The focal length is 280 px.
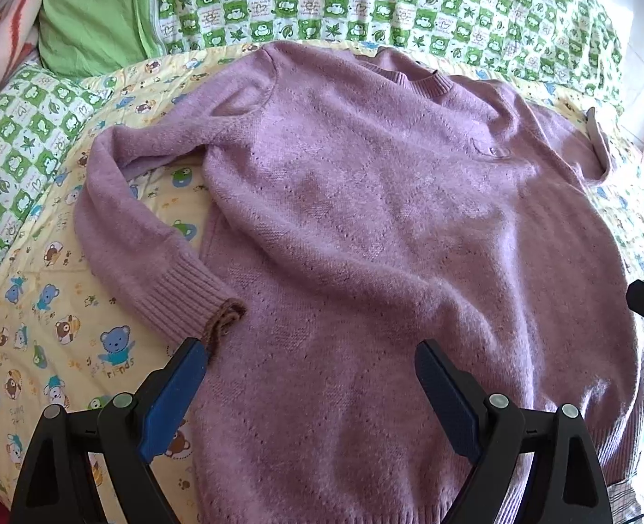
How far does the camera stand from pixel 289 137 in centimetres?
27.0

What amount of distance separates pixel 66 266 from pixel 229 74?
11.88 inches

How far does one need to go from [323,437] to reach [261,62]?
413 mm

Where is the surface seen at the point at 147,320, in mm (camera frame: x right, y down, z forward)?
(-122, 41, 169)

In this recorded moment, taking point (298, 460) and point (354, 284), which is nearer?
point (298, 460)

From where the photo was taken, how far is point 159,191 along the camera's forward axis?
25.0cm

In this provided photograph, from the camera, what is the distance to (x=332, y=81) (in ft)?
1.00

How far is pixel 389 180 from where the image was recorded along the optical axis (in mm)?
262

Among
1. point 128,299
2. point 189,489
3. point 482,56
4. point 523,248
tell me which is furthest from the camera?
point 482,56

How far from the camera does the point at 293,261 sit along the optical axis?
194 millimetres

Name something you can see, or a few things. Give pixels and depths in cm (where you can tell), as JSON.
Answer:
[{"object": "green pillow", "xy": [89, 12]}, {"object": "small purple knit sweater", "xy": [362, 211], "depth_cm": 23.8}, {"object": "brown-edged cuff", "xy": [223, 317], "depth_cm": 16.9}]

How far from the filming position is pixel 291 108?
0.29m

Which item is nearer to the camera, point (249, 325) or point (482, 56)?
point (249, 325)

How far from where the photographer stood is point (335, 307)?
19.2cm

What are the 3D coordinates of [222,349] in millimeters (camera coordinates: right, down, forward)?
(-63, 56, 167)

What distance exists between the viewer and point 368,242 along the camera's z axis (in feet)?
0.73

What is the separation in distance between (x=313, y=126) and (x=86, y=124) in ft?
1.29

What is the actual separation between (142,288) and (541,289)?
356 mm
